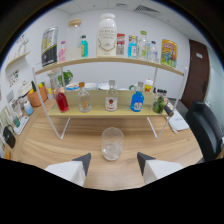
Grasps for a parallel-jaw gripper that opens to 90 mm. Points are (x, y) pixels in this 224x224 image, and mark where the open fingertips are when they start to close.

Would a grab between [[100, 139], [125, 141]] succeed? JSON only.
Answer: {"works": true}

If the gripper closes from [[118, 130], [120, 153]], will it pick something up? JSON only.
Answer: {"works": true}

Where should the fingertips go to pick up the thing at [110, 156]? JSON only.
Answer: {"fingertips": [[99, 139], [126, 141]]}

